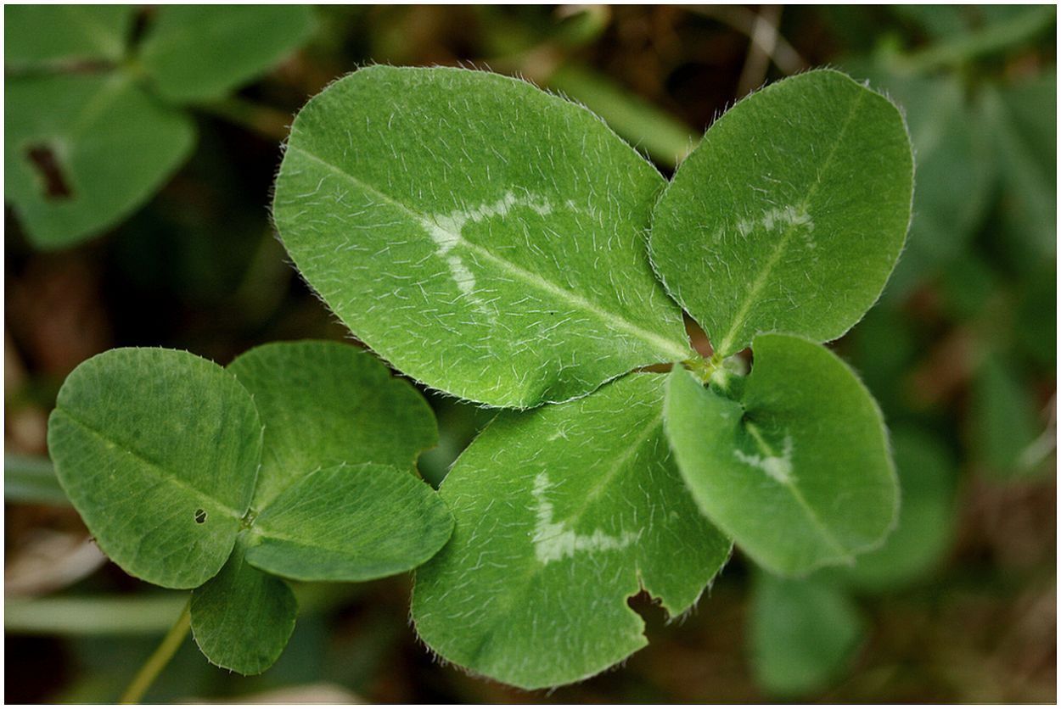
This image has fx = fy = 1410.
the depth at the green leaflet @ x=478, y=232 (centimetres)?
7.5 cm
In the actual world, the point at x=388, y=245 is how far from the green leaflet @ x=478, y=232 (centimetres)?
0.5 cm
What's the depth of the point at x=512, y=510 in this frame (centimetres)?
7.4 cm
Give me the direct distance from the point at x=691, y=264 to the point at x=205, y=567. (in centimetres)
3.0 cm
What's the range from the camera to the point at x=388, y=245 (centimetres)?
7.4 cm
Depth reading at the point at x=205, y=567 (centimetres)?
7.2 cm
depth of the point at x=691, y=264
(in centimetres)
7.6 cm
